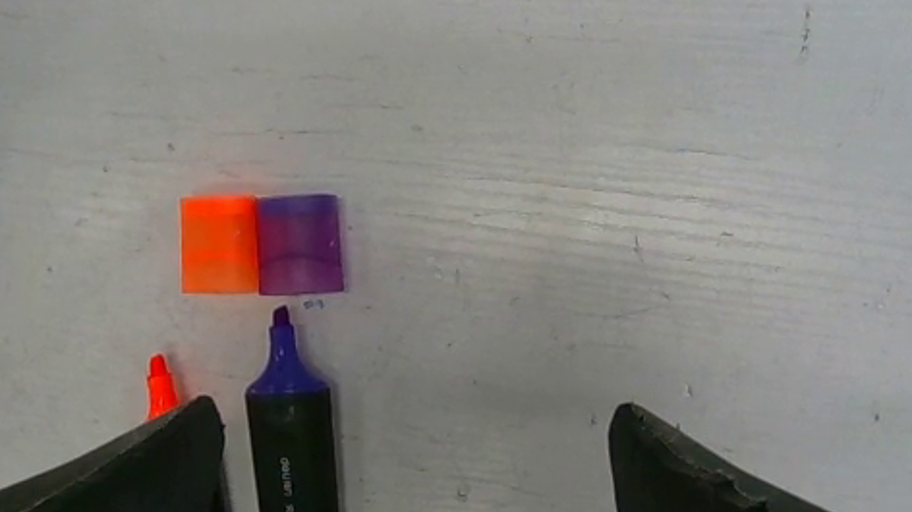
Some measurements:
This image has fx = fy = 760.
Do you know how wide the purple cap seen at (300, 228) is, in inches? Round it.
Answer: 1in
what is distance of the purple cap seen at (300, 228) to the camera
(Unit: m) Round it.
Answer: 0.23m
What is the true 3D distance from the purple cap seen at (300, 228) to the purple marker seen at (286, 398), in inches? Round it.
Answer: 2in
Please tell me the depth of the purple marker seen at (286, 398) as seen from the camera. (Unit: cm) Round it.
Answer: 23cm
